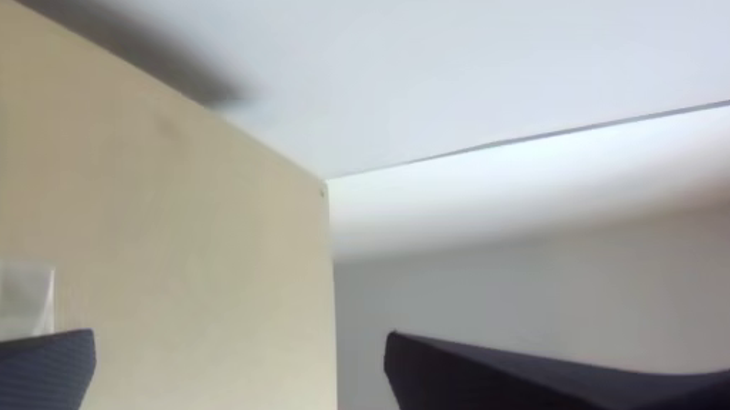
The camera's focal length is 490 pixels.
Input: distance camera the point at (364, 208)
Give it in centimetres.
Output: 120.0cm
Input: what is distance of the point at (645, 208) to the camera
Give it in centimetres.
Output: 138.9cm
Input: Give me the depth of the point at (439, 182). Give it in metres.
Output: 1.062m
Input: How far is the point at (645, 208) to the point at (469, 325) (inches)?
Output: 30.0in
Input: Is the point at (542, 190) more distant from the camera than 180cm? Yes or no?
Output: no
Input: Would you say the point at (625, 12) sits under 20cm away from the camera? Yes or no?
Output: no
